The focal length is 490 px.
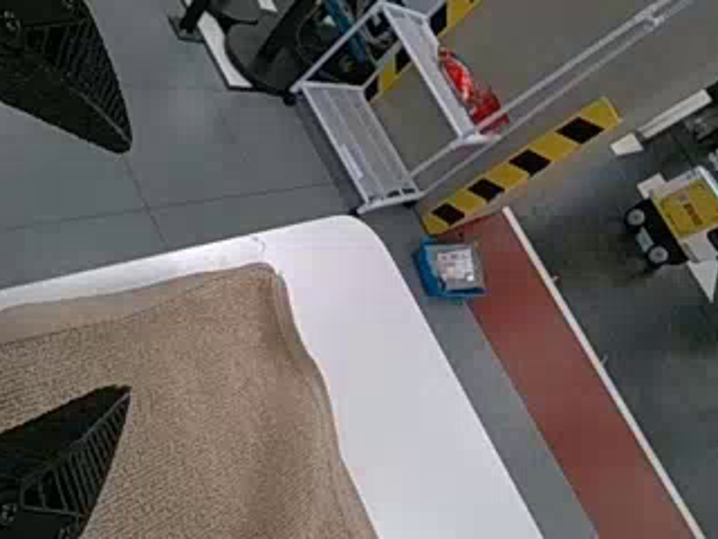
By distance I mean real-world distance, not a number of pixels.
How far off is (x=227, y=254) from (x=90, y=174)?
107.3cm

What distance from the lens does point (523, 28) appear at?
1709 mm

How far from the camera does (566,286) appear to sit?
293.6cm

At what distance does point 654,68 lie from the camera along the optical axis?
5.028 ft

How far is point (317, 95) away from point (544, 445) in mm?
1634

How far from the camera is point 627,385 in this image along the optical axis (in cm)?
287.0

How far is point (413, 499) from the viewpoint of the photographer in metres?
0.305

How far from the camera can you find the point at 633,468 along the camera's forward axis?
7.938ft

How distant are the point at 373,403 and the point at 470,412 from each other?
100 mm

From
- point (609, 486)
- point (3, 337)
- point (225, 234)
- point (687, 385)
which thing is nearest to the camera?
point (3, 337)

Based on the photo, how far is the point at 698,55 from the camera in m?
1.468

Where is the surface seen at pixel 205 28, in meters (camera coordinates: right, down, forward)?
(-0.554, -0.868, 1.695)

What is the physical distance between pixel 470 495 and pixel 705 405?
4.196 m

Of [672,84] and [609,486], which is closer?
[672,84]

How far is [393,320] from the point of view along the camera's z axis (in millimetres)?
367

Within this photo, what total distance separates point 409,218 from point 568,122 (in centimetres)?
67.2

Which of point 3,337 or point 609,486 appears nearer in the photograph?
point 3,337

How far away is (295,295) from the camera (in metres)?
0.312

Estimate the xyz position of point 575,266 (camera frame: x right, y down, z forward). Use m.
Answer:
(1.364, -0.022, 3.190)

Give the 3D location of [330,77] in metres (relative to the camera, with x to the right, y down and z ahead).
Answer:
(-0.123, -0.819, 2.062)

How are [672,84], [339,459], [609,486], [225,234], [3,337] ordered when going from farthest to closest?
[609,486], [672,84], [225,234], [339,459], [3,337]

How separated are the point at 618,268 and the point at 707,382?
1186mm

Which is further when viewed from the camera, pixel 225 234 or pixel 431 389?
pixel 225 234
